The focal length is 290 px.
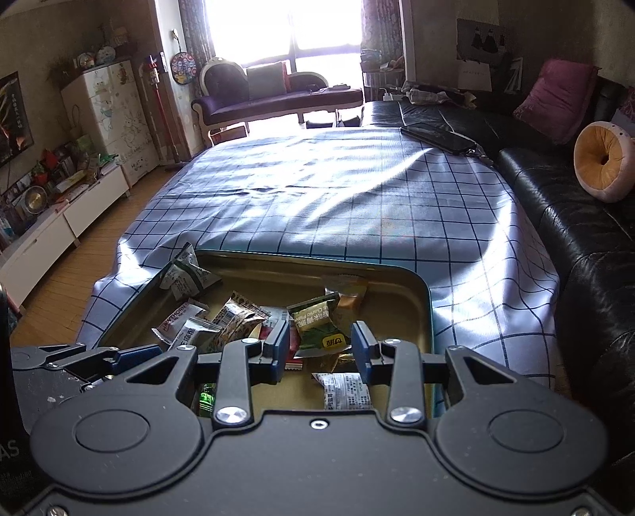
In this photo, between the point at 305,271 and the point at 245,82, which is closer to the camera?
the point at 305,271

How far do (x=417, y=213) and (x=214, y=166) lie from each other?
0.44 m

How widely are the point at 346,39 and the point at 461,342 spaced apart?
126.44 inches

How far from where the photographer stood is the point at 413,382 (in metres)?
0.07

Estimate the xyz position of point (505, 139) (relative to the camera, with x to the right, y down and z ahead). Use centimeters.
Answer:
(94.2, -61.0, 120.5)

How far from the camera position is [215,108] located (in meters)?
2.53

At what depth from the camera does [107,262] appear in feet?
4.87

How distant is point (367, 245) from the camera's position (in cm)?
34.7

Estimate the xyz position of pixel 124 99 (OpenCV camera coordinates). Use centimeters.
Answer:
(-183.8, -150.0, 202.7)

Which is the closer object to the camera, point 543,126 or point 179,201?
point 179,201

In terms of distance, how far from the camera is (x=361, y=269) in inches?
12.50

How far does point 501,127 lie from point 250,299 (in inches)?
66.28

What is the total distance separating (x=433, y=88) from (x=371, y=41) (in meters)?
0.91

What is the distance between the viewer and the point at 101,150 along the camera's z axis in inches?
76.45

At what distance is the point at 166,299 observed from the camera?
330 mm

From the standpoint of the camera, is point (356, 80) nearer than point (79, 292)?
No

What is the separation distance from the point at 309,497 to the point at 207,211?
0.47 meters

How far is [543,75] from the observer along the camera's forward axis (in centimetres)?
124.3

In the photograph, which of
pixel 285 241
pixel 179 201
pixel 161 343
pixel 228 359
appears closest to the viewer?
pixel 228 359

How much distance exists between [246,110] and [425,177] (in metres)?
2.56

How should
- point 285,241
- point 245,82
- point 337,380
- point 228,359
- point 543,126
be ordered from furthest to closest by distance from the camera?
1. point 245,82
2. point 543,126
3. point 285,241
4. point 337,380
5. point 228,359

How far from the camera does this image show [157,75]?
2.02m

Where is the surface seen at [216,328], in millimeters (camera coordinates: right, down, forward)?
(-100, 67, 270)
